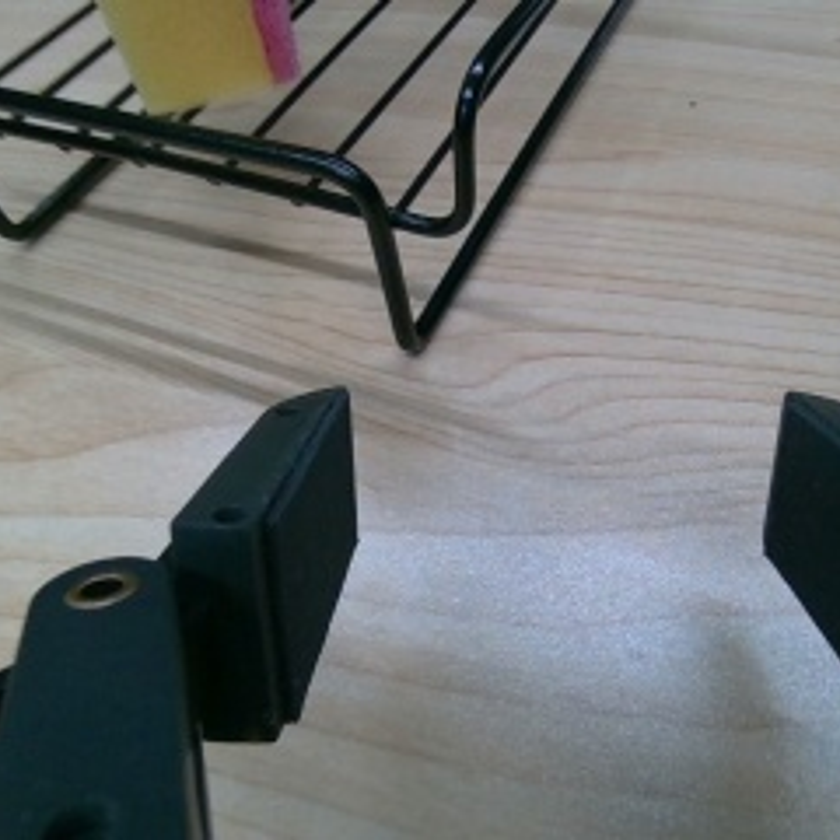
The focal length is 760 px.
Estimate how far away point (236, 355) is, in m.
0.158
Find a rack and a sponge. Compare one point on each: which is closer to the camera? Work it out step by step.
Rack: at (316, 173), depth ≈ 11.8 cm
Sponge: at (204, 47), depth ≈ 13.9 cm
Depths: 11.8 < 13.9
Closer to the camera: rack
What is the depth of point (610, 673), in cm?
11.5
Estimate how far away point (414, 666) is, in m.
0.118
